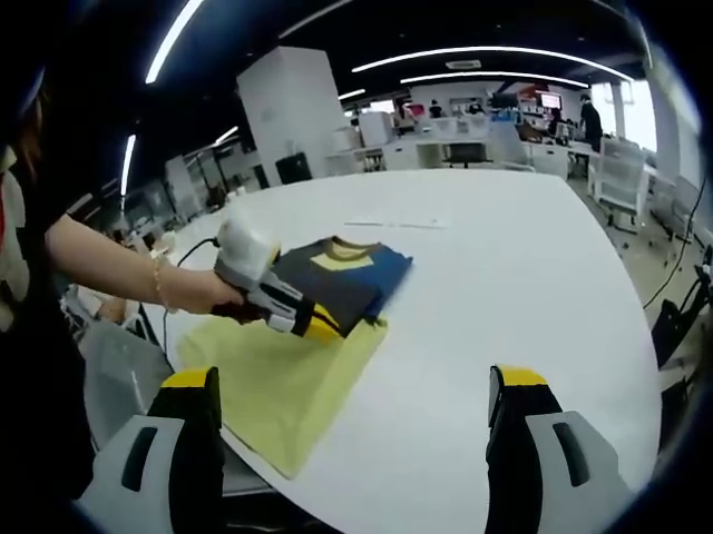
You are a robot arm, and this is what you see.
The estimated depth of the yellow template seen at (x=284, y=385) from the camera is 27.3 centimeters.
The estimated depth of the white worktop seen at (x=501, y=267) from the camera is 35.5 centimeters.
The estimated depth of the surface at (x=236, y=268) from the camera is 25.1 centimeters.
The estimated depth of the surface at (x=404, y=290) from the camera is 37.8 centimeters.
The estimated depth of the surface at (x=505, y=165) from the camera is 164.9 centimeters.
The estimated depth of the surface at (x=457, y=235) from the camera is 47.8 centimeters.
